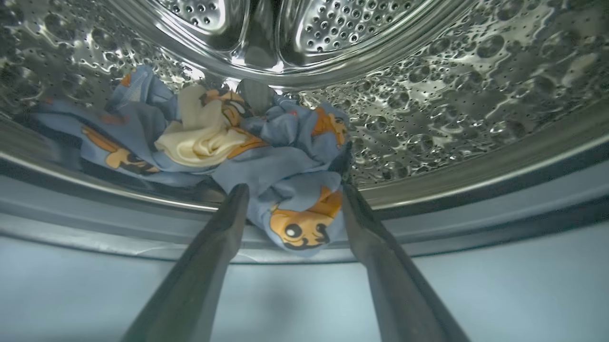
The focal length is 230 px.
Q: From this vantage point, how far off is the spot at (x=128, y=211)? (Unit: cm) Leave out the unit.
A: 14.1
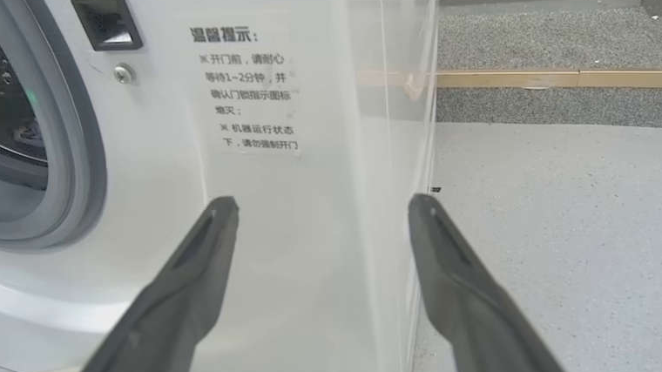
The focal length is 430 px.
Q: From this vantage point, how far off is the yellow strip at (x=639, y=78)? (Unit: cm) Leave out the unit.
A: 74.7
